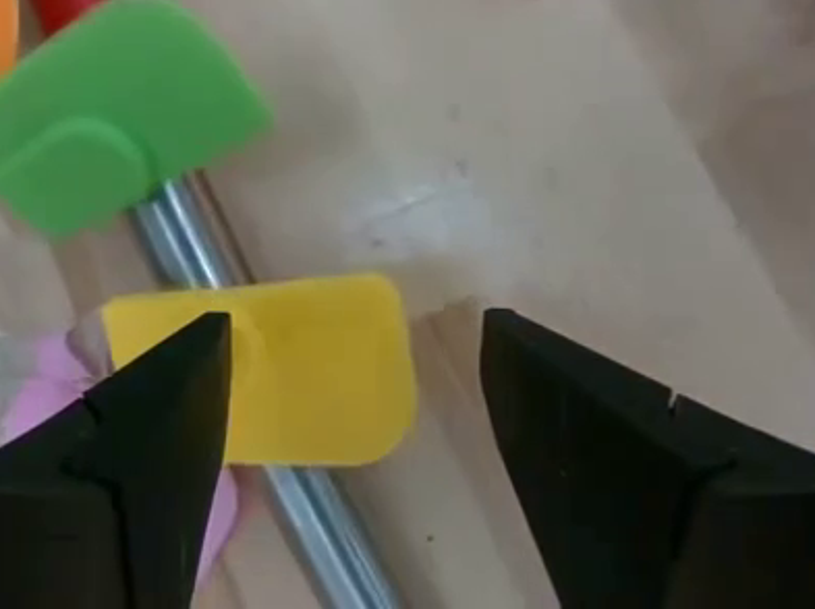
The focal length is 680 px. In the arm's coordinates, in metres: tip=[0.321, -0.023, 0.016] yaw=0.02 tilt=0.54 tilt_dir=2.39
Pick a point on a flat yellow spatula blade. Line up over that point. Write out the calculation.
Flat yellow spatula blade: at (264, 367)
Spot straight below the gripper: (388, 345)
Offset right in the image ≈ -0.021 m
Offset up in the image ≈ -0.005 m
Image right, in the arm's axes = (cos(yaw), sin(yaw)) = (cos(0.02), sin(0.02)) = (1.000, 0.020)
Image up, in the arm's axes = (-sin(yaw), cos(yaw)) = (-0.020, 1.000)
Move = offset right × image right + offset up × image up = -0.021 × (1.000, 0.020) + (-0.005) × (-0.020, 1.000) = (-0.021, -0.005) m
Target = tip + move = (0.321, -0.023) + (-0.021, -0.005) = (0.300, -0.028) m
Length of the move = √((-0.021)² + (-0.005)²) = 0.022 m
Lined up before moving (within 0.02 m)? 0.022 ≥ 0.02, so no
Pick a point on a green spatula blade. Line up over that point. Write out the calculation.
Green spatula blade: at (106, 112)
Spot straight below the gripper: (388, 345)
Offset right in the image ≈ -0.041 m
Offset up in the image ≈ 0.040 m
Image right, in the arm's axes = (cos(yaw), sin(yaw)) = (cos(0.02), sin(0.02)) = (1.000, 0.020)
Image up, in the arm's axes = (-sin(yaw), cos(yaw)) = (-0.020, 1.000)
Move = offset right × image right + offset up × image up = -0.041 × (1.000, 0.020) + 0.040 × (-0.020, 1.000) = (-0.042, 0.039) m
Target = tip + move = (0.321, -0.023) + (-0.042, 0.039) = (0.279, 0.016) m
Length of the move = √((-0.042)² + 0.039²) = 0.057 m
Lined up before moving (within 0.02 m)? 0.057 ≥ 0.02, so no
